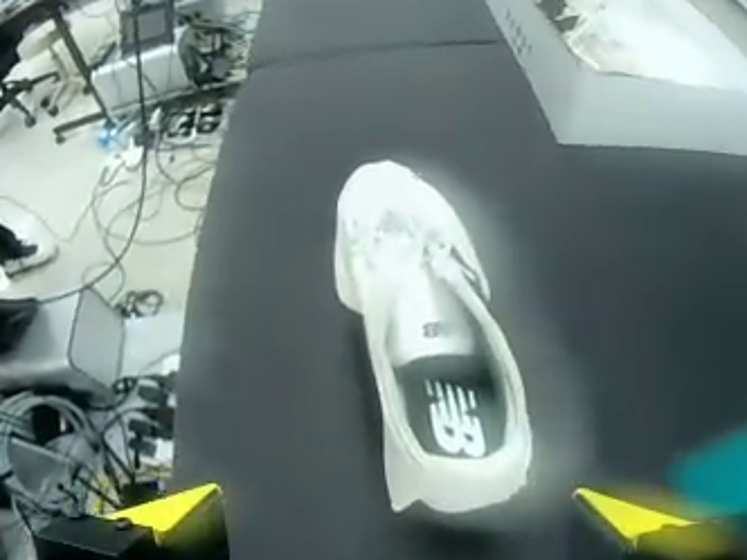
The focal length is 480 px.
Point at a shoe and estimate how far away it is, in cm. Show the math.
Position in the image: (406, 262)
Edge pixels: (366, 351), (493, 319)
Span in the image = √((493 - 366)² + (351 - 319)²) = 131 px
Real span ≈ 7.6 cm
Depth = focal length × real span / span in the image = 480 × 7.6 / 131 = 27.8 cm
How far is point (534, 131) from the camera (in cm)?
47.4
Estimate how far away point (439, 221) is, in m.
0.323
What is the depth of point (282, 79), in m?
0.543
